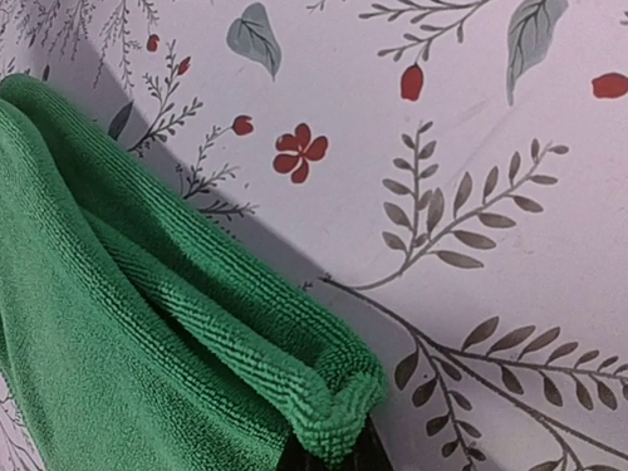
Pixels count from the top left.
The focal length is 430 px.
1. Tell me how far it is between the surface at (x=520, y=72) and the surface at (x=511, y=39). Roughly is fine.
About 1 cm apart.
2. From the camera, how far is the surface at (x=255, y=407)? Roughly is fine.
10 cm or so.
3. Depth-wise, the surface at (x=573, y=89) or the surface at (x=317, y=15): which comes first?
The nearer one is the surface at (x=573, y=89).
4. Can you measure the surface at (x=255, y=407) to the surface at (x=361, y=194)? Roughly is fine.
Roughly 6 cm in a straight line.
5. From this vantage point, how far off is the surface at (x=167, y=190)? Roughly is fine.
I'd estimate 13 cm.
6. what depth is the surface at (x=511, y=39) at
Roughly is fine.
Maybe 9 cm.
7. Can you tell how far the surface at (x=361, y=194) is from the camera? Roughly is fine.
Estimated at 11 cm.
8. Report the depth value at the surface at (x=520, y=72). Roughly is fine.
Roughly 9 cm.
